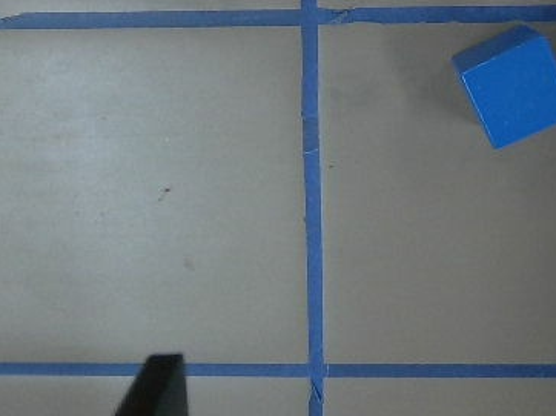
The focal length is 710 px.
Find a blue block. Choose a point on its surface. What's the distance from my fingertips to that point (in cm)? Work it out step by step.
Where the fingertips would meet: at (398, 366), depth ~ 16.0 cm
Blue block: at (512, 77), depth ~ 38.5 cm
Forward = object depth - fingertip depth = 38.5 - 16.0 = 22.5 cm
Right of the fingertips ~ 7.8 cm
Down from the fingertips ~ -7.5 cm
Distance = sqrt(forward**2 + right**2 + down**2) = sqrt(22.5**2 + 7.8**2 + (-7.5)**2) = 25.0 cm
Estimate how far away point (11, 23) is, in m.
0.44
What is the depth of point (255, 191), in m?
0.46
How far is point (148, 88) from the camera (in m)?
0.44
